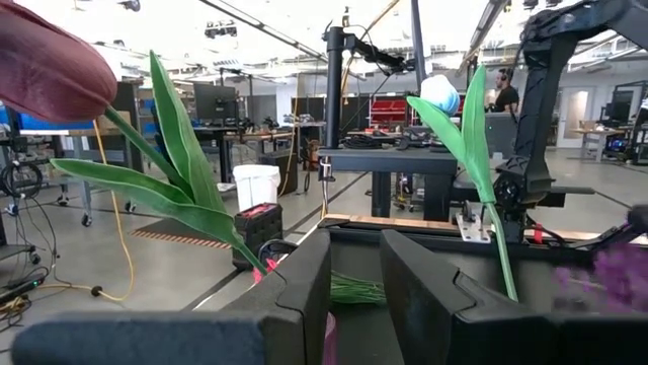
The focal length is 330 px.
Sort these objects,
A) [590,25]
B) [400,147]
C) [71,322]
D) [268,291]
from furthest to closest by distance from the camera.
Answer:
[400,147] > [590,25] > [268,291] > [71,322]

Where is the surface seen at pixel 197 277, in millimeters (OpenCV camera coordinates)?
(-911, 646, 2306)

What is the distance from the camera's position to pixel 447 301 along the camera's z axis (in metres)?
0.062

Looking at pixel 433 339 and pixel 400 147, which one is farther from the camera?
pixel 400 147

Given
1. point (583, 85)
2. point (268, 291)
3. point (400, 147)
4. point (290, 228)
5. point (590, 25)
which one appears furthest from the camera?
point (583, 85)

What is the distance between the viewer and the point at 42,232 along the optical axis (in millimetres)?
2991

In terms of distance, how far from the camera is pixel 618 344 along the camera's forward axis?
35mm

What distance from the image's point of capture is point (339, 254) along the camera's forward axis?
61.3 centimetres

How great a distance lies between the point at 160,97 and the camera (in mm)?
151

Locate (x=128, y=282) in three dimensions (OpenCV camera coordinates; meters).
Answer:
(-1.369, 0.665, 2.238)

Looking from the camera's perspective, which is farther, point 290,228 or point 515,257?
point 290,228

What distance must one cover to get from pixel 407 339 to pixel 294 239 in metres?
2.925

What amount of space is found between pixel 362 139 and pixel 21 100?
1.088 metres

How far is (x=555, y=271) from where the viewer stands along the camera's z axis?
534 millimetres

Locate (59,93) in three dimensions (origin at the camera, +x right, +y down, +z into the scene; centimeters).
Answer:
(-8.6, -3.0, 10.5)

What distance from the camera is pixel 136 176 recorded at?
0.491 ft

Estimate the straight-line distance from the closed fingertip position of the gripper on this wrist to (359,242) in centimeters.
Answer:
56.9

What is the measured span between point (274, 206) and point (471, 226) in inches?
80.67

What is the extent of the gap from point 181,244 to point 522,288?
2882 millimetres

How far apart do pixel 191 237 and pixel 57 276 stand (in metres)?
0.986

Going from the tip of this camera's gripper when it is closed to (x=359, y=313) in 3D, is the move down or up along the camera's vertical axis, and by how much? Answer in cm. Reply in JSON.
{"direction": "down", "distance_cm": 14.7}

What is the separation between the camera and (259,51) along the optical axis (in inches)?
199.16

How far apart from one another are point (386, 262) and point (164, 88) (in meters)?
0.126

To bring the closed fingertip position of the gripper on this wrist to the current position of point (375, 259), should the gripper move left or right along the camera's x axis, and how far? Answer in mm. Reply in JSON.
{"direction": "right", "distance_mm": 76}

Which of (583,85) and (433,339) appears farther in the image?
(583,85)

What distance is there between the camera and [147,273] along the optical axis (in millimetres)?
2365

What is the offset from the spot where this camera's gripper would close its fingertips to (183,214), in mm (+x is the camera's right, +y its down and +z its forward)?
(-85, -4, 61)
